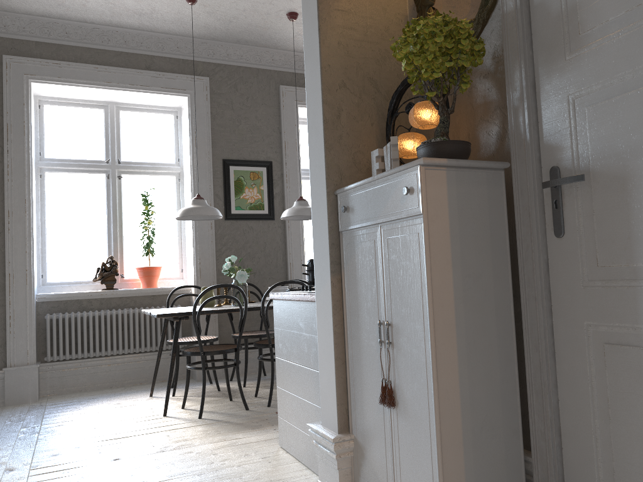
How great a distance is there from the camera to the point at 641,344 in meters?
1.53

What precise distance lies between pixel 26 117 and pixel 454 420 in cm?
469

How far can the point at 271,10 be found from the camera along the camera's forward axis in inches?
194

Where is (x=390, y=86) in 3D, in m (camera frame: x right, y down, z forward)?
(0.20, -0.70, 2.50)

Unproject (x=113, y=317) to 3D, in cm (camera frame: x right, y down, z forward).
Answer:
(-214, 71, 513)

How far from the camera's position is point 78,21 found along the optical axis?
493cm

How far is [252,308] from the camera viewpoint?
4234 millimetres

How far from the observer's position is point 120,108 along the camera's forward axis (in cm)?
557

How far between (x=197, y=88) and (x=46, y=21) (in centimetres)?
138

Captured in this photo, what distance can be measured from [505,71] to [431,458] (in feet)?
4.31

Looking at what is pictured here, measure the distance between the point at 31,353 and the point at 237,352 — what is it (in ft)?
6.57

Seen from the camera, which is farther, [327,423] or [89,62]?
[89,62]

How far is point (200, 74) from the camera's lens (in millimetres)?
5555

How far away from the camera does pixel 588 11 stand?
1.66 meters

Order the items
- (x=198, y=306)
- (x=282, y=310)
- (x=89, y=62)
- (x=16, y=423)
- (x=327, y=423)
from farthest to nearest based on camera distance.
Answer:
(x=89, y=62), (x=198, y=306), (x=16, y=423), (x=282, y=310), (x=327, y=423)

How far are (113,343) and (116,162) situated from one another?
1.77 meters

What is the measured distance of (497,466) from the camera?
5.90ft

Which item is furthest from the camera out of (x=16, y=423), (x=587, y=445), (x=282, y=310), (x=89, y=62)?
(x=89, y=62)

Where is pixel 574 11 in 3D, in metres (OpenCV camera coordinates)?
(0.70, -0.71, 1.71)

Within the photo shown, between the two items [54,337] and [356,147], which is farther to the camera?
[54,337]

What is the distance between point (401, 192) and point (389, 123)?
0.63 metres

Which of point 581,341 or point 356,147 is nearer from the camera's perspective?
point 581,341

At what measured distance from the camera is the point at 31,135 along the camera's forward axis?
485cm
